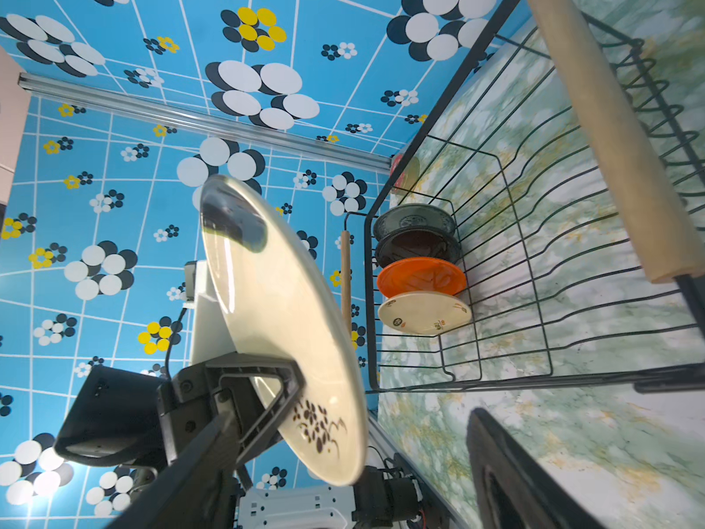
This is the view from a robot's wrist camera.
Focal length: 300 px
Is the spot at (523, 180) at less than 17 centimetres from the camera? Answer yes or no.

No

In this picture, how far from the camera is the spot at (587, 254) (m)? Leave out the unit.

0.330

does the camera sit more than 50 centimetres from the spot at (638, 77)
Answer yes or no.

No

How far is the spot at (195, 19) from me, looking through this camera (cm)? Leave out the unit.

51.8

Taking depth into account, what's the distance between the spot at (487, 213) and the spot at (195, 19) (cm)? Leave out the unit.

60.6

